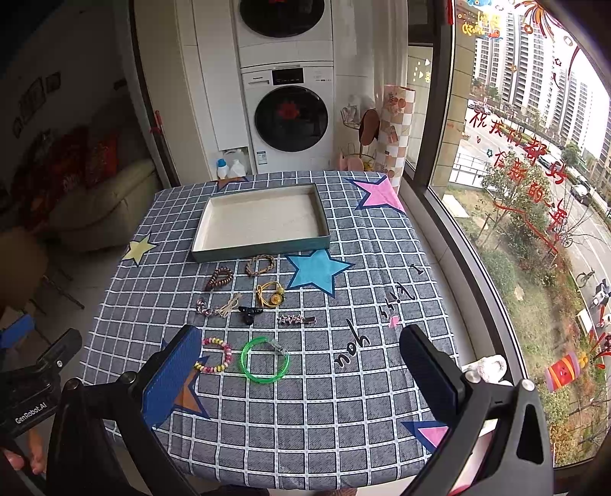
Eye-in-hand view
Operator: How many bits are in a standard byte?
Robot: Eight bits
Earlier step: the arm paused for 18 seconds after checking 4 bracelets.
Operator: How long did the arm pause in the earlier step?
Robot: The arm paused for 18 seconds.
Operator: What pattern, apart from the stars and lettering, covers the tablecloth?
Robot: A white grid of checks
Operator: Range to the shallow grey tray near (263, 249)?
Robot: 46.6 cm
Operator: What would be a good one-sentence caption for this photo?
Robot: Two robot grippers reach over a table with bracelets and an open tray beside a large window.
Operator: Using depth, how far is the point at (244, 157) from the point near (297, 319)?
Robot: 157.1 cm
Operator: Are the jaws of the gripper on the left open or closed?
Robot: The left gripper's jaws are open.
